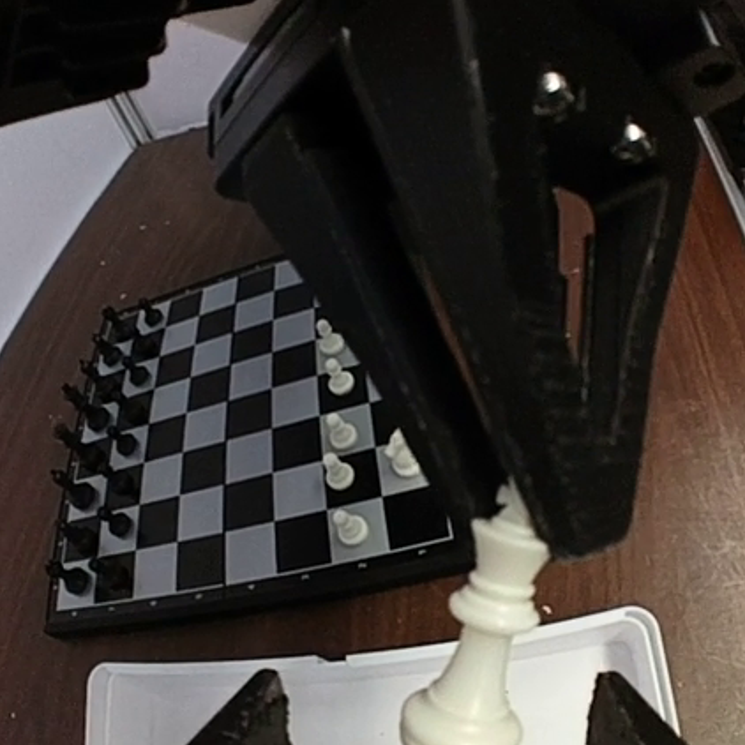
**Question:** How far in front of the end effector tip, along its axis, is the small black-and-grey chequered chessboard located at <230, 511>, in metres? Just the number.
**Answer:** 0.206

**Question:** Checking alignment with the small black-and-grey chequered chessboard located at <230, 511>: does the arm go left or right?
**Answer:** left

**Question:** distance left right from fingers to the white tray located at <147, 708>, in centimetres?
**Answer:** 16.0 left

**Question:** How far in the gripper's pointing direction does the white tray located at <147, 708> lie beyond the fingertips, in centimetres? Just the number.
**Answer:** 11.1

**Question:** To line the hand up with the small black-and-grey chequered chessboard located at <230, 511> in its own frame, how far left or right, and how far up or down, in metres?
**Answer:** 0.121 left; 0.108 down

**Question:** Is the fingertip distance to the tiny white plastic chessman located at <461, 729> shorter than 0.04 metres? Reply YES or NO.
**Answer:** YES

